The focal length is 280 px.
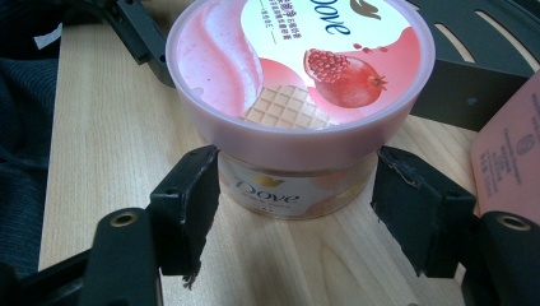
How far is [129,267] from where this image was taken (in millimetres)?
51

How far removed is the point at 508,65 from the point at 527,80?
90 millimetres

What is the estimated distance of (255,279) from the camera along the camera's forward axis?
0.12 metres

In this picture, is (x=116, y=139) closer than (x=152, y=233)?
No

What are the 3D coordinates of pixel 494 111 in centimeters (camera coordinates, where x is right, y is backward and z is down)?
(12.0, -14.6, -2.2)

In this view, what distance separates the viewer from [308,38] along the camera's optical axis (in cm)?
8.9

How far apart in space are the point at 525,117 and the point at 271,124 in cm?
10.8

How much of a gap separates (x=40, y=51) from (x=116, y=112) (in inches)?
6.08

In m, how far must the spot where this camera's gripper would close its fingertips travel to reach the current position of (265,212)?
0.03

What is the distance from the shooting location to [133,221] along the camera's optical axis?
64 mm

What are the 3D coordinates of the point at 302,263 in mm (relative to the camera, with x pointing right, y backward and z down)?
(15, -123, 49)

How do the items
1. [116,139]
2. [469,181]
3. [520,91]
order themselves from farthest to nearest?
[116,139] > [469,181] > [520,91]

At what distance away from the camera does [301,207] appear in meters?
0.12

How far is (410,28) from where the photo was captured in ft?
0.29

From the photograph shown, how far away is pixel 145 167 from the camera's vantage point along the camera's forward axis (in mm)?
154

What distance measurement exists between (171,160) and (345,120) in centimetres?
11.2

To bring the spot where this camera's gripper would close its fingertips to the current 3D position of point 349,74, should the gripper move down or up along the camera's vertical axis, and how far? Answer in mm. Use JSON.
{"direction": "up", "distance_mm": 30}

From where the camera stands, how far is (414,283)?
11.6cm

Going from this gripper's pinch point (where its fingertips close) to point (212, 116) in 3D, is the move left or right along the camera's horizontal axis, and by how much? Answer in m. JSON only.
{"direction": "left", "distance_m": 0.025}

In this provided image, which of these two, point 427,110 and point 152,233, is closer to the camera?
point 152,233

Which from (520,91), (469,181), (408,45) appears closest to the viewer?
(408,45)

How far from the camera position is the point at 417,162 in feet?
0.27

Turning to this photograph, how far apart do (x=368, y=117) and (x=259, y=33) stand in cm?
4.5

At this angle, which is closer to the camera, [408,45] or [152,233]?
[152,233]

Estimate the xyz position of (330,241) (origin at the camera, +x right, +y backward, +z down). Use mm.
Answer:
(28, -128, 41)

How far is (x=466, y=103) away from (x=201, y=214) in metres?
0.15

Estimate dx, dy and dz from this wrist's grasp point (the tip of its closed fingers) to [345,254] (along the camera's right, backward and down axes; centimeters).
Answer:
(2.6, -1.2, 3.9)
